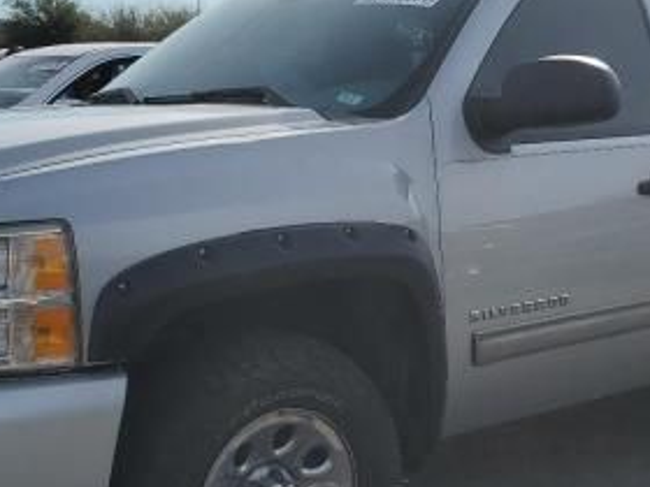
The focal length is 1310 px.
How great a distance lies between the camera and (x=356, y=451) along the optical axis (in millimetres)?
3572

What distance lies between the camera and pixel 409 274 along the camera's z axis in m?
3.64

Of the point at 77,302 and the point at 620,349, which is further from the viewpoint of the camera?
the point at 620,349

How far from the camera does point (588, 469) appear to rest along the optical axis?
5235mm

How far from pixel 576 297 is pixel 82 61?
18.6 feet

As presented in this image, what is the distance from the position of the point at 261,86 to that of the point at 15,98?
5140mm

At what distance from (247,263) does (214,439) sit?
1.46 feet

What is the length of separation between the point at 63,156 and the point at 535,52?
1.74 metres

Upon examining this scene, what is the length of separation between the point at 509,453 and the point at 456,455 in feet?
0.75

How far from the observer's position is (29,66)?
9544 mm

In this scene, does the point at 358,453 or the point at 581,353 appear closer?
the point at 358,453

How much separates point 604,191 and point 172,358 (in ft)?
5.47

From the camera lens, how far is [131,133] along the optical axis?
135 inches

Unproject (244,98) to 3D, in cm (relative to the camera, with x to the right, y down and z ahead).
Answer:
(-25, -45, 412)

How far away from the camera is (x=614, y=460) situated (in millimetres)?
5361

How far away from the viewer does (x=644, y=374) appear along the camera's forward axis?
4.70 metres

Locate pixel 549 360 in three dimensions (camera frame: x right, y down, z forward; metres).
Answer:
(0.73, 0.38, 4.22)

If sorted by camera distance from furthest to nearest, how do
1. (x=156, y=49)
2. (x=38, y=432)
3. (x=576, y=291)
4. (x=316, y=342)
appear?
(x=156, y=49) → (x=576, y=291) → (x=316, y=342) → (x=38, y=432)

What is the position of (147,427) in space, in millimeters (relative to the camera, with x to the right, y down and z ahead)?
(-434, 452, 3205)

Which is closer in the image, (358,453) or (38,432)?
(38,432)

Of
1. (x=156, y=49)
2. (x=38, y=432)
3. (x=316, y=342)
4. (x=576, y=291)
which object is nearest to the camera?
(x=38, y=432)

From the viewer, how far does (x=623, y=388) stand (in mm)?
4668

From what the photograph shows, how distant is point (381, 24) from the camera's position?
4.23 meters
